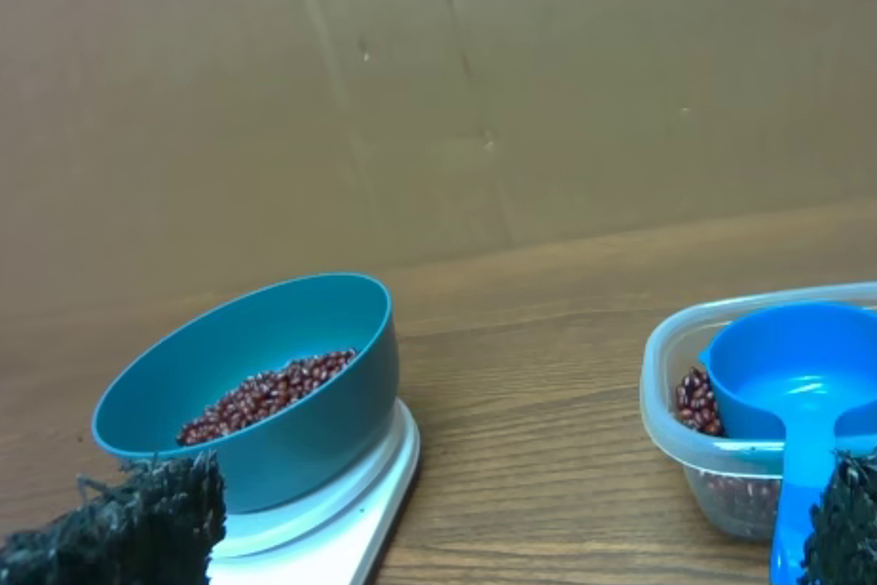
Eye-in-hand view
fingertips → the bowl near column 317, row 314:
0.36 m
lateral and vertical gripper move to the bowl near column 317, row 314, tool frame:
0.15 m left, 0.13 m down
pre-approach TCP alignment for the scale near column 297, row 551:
0.12 m left, 0.19 m down
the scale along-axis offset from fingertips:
0.15 m
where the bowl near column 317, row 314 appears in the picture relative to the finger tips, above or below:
Above
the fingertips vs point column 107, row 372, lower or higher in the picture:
Lower
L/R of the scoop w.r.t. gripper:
Right
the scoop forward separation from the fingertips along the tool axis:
0.18 m
